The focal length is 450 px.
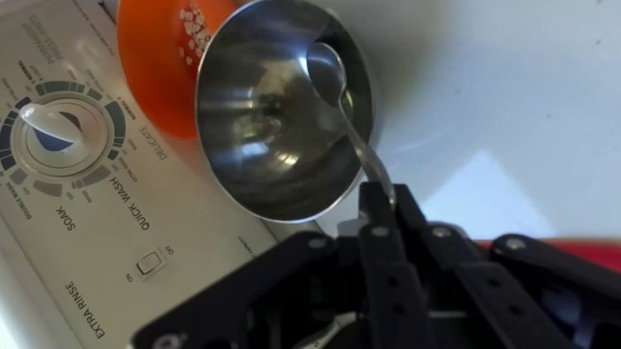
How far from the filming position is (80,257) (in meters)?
0.32

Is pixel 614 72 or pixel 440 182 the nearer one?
pixel 614 72

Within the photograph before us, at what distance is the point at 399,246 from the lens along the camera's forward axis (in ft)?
0.39

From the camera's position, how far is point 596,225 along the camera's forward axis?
22.4cm

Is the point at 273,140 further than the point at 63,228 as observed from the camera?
No

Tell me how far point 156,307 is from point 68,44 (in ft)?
0.73

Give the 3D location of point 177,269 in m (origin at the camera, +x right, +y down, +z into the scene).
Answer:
(-0.096, 0.069, 0.324)

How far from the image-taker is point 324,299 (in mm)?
123

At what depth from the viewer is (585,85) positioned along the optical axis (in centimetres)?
20.8

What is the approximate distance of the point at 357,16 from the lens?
26.8cm

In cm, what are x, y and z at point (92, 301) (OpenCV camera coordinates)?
(-15.1, 8.8, 30.8)

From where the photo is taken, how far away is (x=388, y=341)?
0.08 meters

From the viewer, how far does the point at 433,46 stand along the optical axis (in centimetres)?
24.5

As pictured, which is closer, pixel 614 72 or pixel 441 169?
pixel 614 72

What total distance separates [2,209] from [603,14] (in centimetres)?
38.1

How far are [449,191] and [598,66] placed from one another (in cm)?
9.8

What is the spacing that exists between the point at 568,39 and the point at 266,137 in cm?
16.3

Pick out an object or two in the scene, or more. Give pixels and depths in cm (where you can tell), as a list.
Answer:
- bright orange plastic bowl (154, 60): 34.5 cm
- thin red handle (596, 256)
- round silver metal bowl (233, 115)
- slim silver metal spoon (358, 142)
